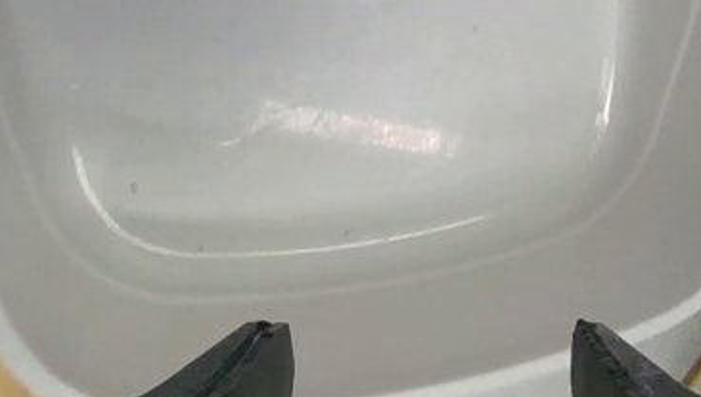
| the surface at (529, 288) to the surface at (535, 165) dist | 56 mm |
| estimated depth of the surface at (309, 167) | 330 mm |
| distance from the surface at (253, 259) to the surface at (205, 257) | 18 mm |
